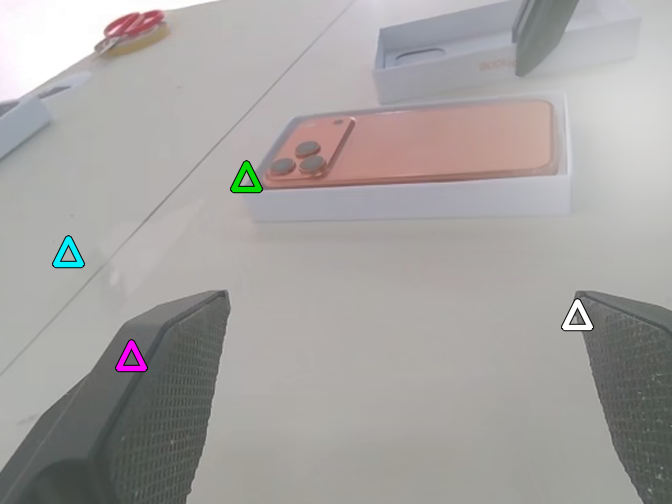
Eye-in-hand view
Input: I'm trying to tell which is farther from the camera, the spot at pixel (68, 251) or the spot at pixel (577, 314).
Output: The spot at pixel (68, 251).
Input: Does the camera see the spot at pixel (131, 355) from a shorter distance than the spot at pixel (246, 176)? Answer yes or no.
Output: Yes.
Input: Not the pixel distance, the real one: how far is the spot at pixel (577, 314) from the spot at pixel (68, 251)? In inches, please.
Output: Around 12.6 inches.
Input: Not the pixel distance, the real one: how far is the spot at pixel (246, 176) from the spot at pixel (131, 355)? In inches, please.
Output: Around 11.3 inches.
